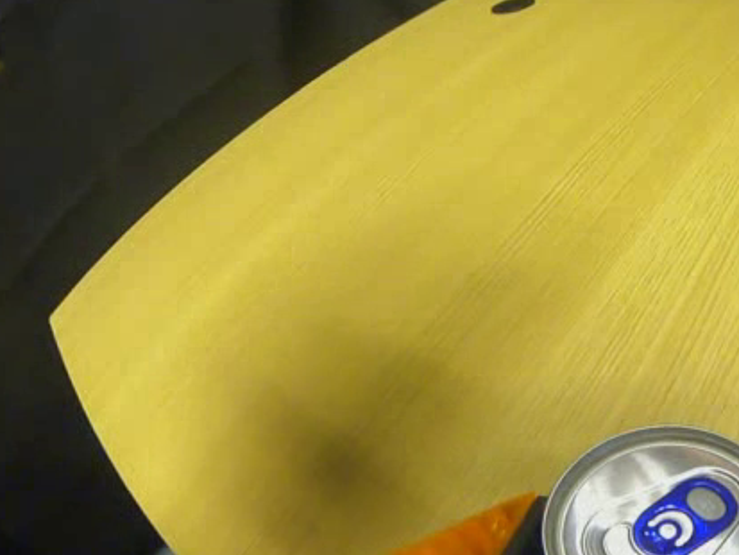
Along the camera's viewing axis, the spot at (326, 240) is 16.5 inches out.
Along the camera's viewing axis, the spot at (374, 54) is 25.3 inches out.
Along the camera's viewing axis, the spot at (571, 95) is 16.4 inches out.
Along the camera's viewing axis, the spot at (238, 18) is 37.2 inches out.
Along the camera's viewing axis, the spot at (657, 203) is 11.8 inches out.
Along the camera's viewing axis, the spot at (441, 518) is 9.6 inches out.
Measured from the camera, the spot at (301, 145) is 21.5 inches away.
